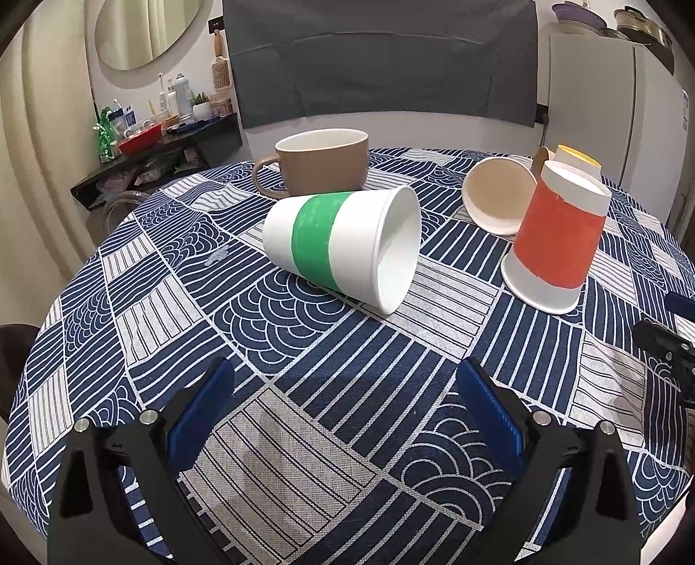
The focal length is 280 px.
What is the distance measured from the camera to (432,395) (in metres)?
0.129

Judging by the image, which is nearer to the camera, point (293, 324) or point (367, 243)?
point (367, 243)

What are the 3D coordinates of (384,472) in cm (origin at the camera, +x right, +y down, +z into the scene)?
(1.7, 8.6, 10.2)

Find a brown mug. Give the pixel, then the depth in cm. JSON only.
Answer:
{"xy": [320, 164], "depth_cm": 24.0}

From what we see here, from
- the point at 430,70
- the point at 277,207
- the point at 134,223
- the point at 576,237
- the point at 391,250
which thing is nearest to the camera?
the point at 576,237

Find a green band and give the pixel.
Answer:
(315, 240)

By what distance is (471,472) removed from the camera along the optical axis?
96 millimetres

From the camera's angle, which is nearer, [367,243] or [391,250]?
[367,243]

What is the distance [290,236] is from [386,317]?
0.078 metres

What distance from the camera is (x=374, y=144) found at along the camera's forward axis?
91.9 centimetres

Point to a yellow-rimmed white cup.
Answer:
[577,159]

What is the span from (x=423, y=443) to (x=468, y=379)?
4.2 centimetres

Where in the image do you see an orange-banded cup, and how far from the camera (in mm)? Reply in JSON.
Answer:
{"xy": [555, 246], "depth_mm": 137}

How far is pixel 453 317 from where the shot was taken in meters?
0.167

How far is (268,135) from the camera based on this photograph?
0.882 m

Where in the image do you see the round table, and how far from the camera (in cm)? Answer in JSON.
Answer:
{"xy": [300, 438], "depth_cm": 11.6}

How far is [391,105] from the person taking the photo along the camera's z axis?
815mm

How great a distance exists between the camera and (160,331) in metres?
0.168

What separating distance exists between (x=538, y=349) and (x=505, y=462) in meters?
0.110

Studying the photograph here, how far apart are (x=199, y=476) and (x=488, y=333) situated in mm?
184

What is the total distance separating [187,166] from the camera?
718 mm

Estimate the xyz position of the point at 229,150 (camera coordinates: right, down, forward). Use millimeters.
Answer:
(-399, -449, 794)

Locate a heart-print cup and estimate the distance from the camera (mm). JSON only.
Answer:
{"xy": [499, 195], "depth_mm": 227}
